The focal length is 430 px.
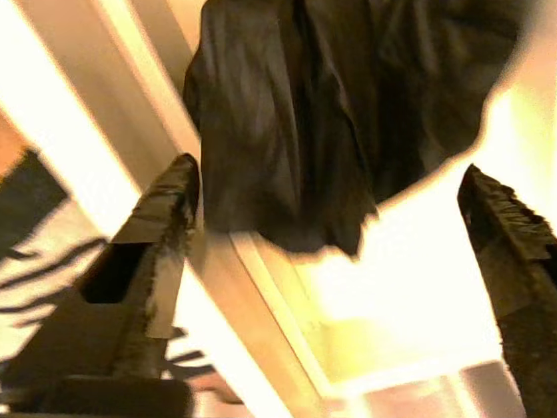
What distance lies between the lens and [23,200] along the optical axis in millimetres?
612

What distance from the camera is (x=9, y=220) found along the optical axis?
62.9cm

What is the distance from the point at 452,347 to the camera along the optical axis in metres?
0.330

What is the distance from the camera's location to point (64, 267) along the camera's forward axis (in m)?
0.688

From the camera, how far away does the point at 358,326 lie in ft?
1.230

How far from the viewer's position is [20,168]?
0.585 m
